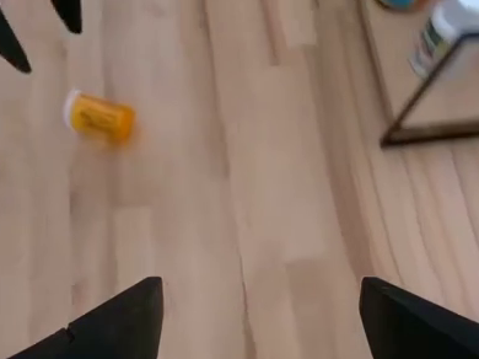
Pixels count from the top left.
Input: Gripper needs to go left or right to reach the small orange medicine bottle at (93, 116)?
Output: Aligning the TCP with the small orange medicine bottle at (93, 116) requires a shift to the left.
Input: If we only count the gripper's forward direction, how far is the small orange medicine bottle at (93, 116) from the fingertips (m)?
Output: The remaining forward travel before the fingers are even with the small orange medicine bottle at (93, 116) is 0.360 m.
